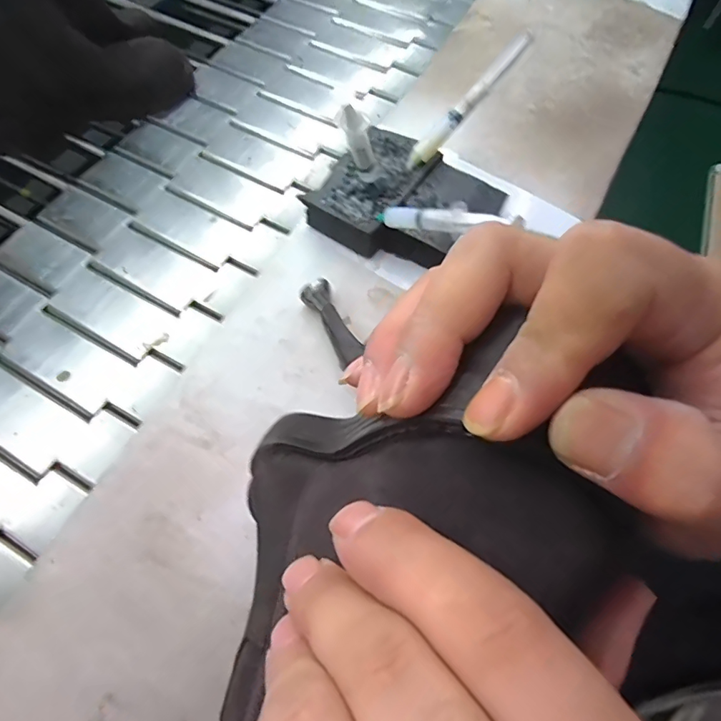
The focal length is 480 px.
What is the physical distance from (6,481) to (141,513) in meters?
0.155

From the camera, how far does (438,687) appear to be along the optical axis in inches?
3.26

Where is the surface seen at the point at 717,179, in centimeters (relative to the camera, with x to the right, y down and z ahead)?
(64.5, -32.6, 86.5)

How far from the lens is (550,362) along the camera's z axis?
10.5cm

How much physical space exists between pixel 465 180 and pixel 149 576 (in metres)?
0.424

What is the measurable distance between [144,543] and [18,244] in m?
0.379

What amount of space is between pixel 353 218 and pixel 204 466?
9.70 inches

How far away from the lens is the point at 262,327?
16.40 inches

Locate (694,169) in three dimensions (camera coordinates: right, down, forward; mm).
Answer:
(995, -569, 1430)

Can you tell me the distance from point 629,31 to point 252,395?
25.43 inches

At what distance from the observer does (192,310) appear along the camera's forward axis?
1.598ft

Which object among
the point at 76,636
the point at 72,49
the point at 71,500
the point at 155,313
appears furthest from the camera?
the point at 72,49

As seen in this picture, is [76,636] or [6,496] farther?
[6,496]

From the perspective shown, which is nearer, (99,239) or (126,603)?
(126,603)

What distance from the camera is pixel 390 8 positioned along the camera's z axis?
2.418 ft

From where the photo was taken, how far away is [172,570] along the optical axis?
336mm

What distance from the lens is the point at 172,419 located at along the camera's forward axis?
379 millimetres

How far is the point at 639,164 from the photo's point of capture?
144.3 centimetres

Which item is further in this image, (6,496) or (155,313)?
(155,313)

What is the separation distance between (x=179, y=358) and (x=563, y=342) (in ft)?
1.372

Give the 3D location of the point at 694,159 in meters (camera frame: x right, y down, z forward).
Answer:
(0.989, -0.595, 1.418)

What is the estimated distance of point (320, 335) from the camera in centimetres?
41.7

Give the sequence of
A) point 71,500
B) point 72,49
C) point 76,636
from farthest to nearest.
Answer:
point 72,49, point 71,500, point 76,636
